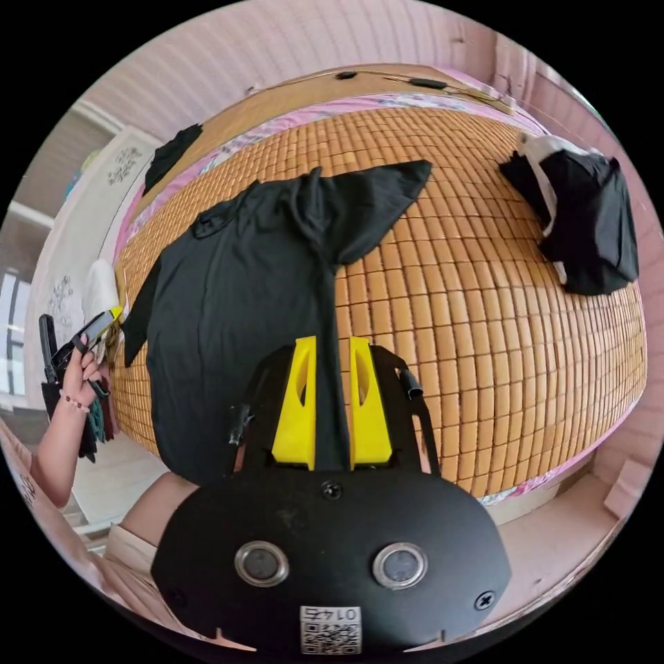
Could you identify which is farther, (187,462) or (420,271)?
(187,462)

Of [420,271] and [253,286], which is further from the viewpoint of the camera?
[253,286]

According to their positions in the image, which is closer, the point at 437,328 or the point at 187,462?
the point at 437,328

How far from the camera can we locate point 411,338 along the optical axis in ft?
0.907

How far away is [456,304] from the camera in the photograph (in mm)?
264

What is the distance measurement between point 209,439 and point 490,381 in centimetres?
55.4

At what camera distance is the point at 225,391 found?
34.8cm

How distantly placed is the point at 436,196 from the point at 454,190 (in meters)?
0.050

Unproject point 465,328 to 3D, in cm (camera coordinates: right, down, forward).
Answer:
(20.0, -1.6, 25.7)

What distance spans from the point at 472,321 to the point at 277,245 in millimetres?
375

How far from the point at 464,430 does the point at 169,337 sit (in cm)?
67.4

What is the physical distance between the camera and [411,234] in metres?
0.293

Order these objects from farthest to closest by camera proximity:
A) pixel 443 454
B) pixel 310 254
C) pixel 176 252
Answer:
pixel 176 252
pixel 310 254
pixel 443 454

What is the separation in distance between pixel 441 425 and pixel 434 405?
0.113ft

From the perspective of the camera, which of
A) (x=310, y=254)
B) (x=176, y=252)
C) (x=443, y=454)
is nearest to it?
(x=443, y=454)

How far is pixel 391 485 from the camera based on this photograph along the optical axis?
0.044 m

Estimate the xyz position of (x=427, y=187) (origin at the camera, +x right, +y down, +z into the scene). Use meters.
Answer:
(0.188, -0.305, 0.294)

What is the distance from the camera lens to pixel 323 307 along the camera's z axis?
31.1 cm

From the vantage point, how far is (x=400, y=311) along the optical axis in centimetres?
28.4

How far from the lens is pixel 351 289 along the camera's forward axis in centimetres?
30.7

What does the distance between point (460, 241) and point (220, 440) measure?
606 mm

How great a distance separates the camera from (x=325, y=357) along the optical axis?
30.3 centimetres

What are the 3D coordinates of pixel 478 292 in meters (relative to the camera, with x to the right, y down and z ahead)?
(0.231, -0.074, 0.255)
